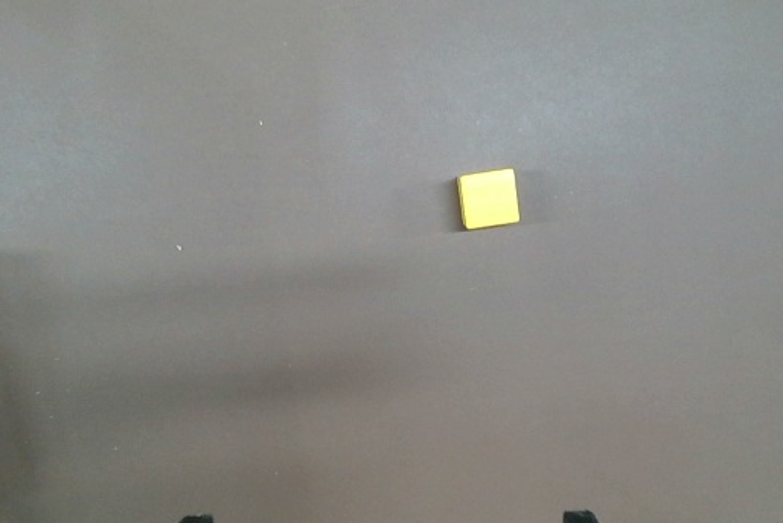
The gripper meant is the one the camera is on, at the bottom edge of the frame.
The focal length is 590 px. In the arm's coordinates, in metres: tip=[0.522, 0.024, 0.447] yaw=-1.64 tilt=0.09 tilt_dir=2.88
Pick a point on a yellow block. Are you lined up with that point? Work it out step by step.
Yellow block: at (488, 194)
Spot straight below the gripper: (421, 277)
Offset right in the image: about 0.063 m
Offset up in the image: about 0.085 m
Image right, in the arm's axes = (cos(yaw), sin(yaw)) = (cos(-1.64), sin(-1.64)) = (-0.069, -0.998)
Image up, in the arm's axes = (-sin(yaw), cos(yaw)) = (0.998, -0.069)
Move = offset right * image right + offset up * image up = 0.063 * (-0.069, -0.998) + 0.085 * (0.998, -0.069) = (0.080, -0.069) m
Goal = tip + move = (0.522, 0.024) + (0.080, -0.069) = (0.602, -0.045) m
Distance to move = sqrt(0.080^2 + (-0.069)^2) = 0.106 m
Lined up (within 0.02 m)? 0.106 >= 0.02, so no
